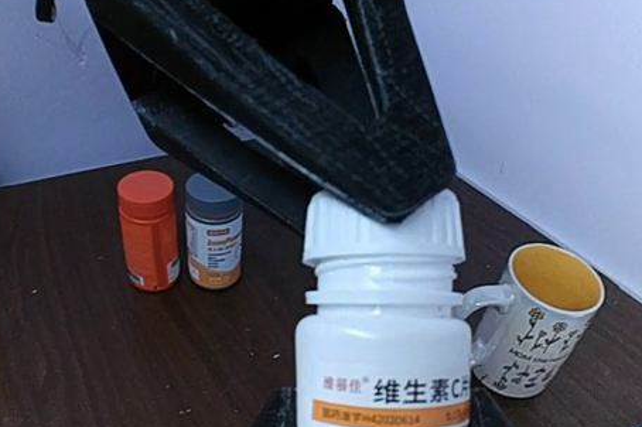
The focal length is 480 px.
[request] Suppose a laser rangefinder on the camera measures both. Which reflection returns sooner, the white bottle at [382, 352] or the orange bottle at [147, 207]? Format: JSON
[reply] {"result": "the white bottle"}
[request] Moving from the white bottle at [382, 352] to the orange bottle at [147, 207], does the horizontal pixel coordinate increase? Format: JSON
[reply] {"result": "no"}
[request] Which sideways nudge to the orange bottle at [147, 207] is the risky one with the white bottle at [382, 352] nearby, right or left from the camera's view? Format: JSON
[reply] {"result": "right"}
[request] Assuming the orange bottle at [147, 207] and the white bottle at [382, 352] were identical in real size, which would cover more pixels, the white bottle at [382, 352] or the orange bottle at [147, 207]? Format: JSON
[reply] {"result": "the white bottle"}
